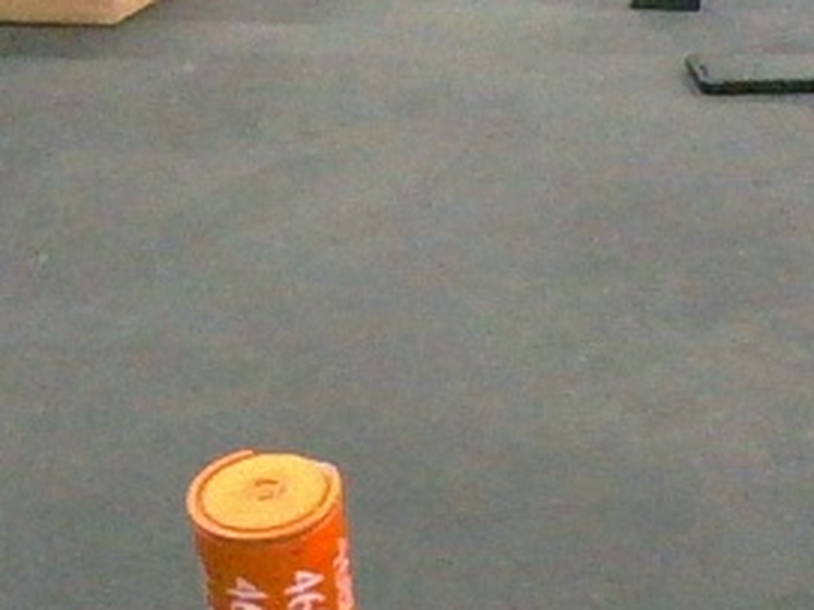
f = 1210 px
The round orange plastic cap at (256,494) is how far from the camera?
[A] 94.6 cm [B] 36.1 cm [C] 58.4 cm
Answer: [B]
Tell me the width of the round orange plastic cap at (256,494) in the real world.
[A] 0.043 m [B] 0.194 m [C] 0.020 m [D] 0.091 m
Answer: [A]
